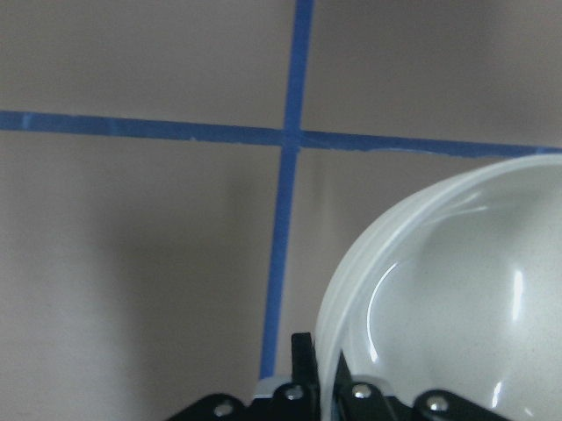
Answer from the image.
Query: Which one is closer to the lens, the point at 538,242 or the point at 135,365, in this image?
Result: point at 538,242
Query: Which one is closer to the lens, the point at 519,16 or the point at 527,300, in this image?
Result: point at 527,300
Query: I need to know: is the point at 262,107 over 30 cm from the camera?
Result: Nope.
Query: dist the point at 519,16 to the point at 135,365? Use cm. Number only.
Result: 31.7
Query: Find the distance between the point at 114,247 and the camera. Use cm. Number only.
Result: 23.3
